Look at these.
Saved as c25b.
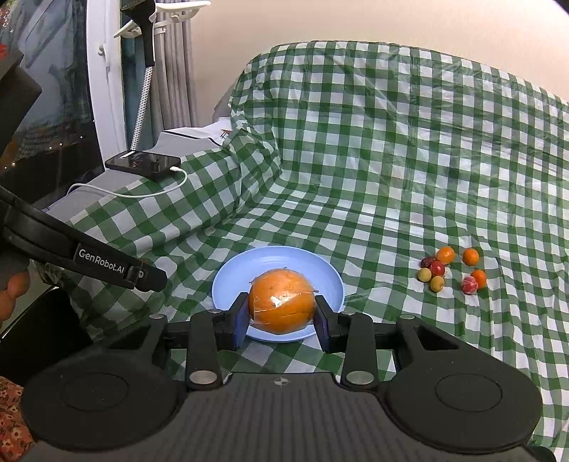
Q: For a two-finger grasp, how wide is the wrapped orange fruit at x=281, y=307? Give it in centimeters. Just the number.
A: 3.3
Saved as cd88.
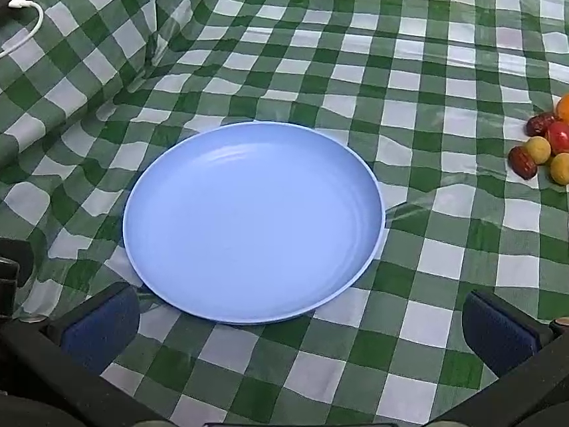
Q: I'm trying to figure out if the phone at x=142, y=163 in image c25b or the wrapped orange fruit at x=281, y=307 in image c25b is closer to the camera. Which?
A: wrapped orange fruit
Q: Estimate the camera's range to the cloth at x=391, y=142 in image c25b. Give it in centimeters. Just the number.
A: 60.2
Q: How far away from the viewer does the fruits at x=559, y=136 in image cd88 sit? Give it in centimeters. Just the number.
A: 41.7
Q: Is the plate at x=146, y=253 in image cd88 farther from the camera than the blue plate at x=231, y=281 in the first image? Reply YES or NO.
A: NO
